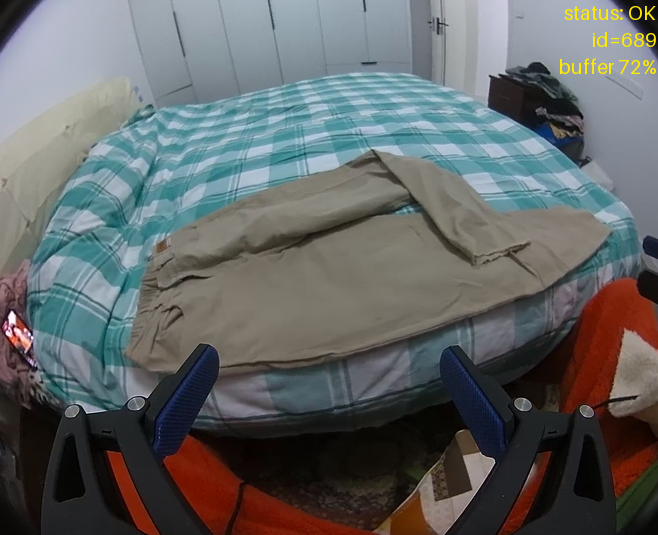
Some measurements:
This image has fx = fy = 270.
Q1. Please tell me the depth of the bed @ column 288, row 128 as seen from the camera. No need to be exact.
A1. 83cm

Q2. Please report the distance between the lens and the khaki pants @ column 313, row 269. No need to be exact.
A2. 40cm

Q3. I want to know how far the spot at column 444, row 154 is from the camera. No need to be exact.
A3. 61cm

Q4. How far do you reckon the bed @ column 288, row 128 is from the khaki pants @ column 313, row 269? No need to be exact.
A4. 67cm

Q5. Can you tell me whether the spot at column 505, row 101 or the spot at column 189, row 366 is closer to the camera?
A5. the spot at column 189, row 366

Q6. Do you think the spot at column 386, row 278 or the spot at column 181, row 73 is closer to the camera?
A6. the spot at column 386, row 278

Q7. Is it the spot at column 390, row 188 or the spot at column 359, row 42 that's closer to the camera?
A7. the spot at column 390, row 188

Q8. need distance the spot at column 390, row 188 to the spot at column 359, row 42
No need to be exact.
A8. 218cm

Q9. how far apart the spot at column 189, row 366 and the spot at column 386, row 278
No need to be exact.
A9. 31cm

